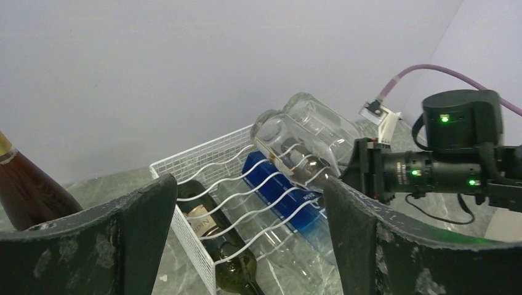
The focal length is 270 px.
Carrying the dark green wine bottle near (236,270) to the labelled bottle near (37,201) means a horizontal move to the left in the frame.
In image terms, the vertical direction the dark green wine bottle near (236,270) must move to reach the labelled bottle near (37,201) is up.
